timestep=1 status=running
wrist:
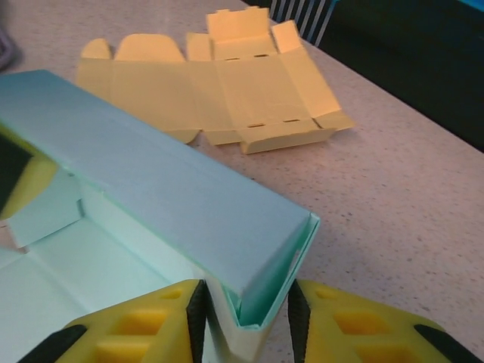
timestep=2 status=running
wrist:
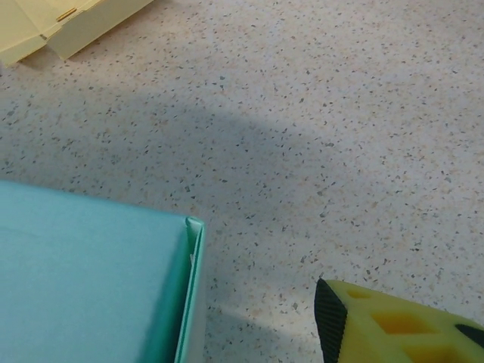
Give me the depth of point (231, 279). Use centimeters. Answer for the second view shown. ~20.2cm
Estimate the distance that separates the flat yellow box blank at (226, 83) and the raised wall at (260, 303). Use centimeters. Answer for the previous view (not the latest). ~36.9cm
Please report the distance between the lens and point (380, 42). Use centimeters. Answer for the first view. ~44.9cm
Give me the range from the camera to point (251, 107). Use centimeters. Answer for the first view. ~38.4cm
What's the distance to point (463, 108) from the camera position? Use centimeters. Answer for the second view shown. ~26.9cm
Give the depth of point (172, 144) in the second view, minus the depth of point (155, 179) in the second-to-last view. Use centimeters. 13.5cm
